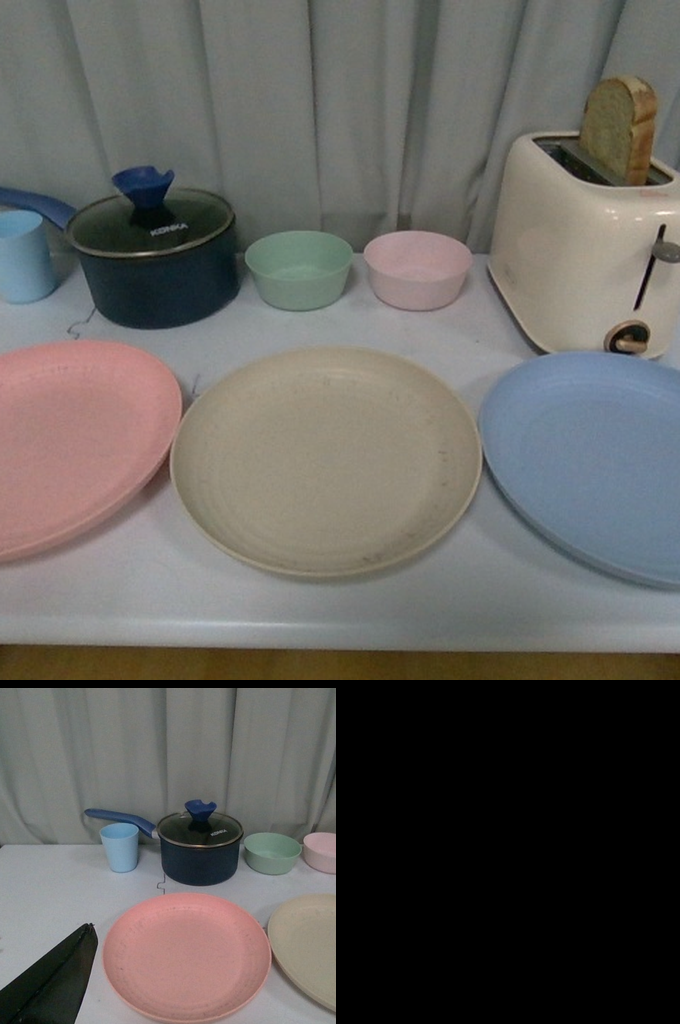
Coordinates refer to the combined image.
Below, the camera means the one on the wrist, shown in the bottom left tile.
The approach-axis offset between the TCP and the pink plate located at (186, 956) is 0.222 metres.
